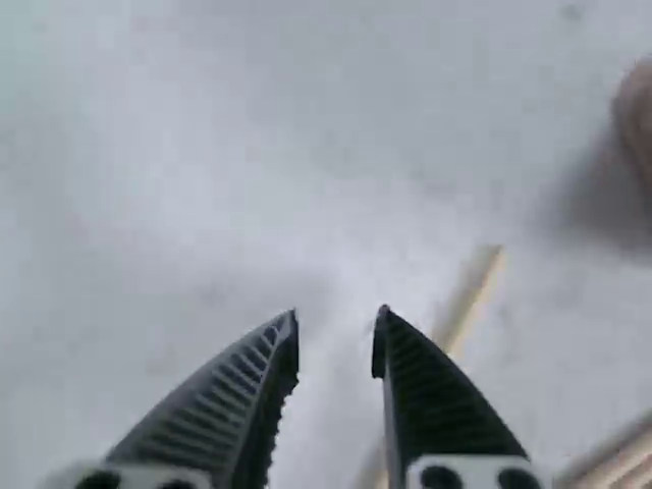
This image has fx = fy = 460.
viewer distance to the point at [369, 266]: 15.3 centimetres
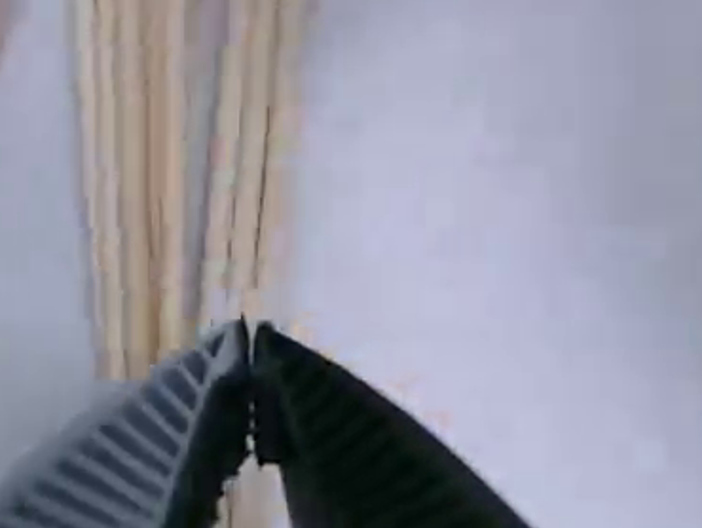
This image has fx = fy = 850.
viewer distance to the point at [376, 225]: 19.3 centimetres
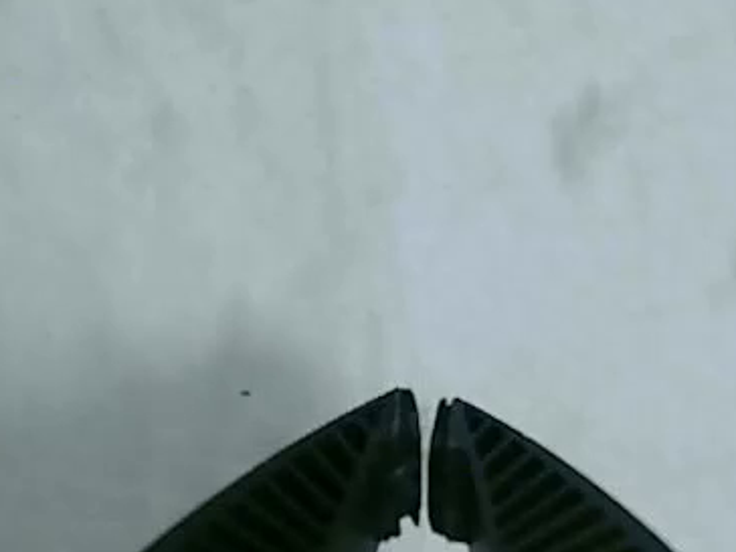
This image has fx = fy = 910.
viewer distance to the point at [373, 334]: 15.0 centimetres
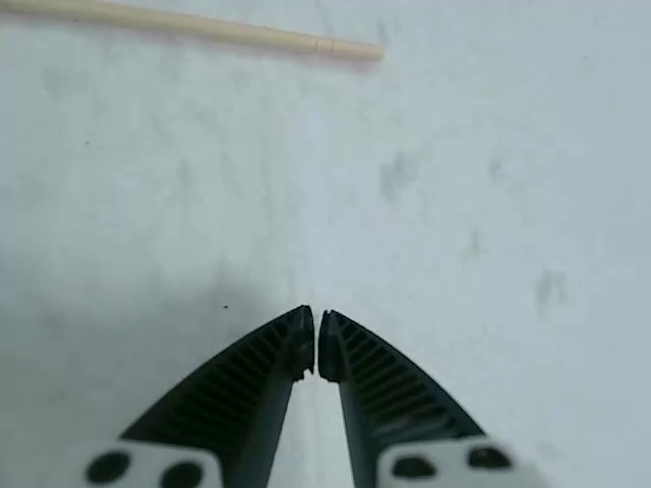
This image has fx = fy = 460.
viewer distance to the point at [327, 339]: 11.6 centimetres
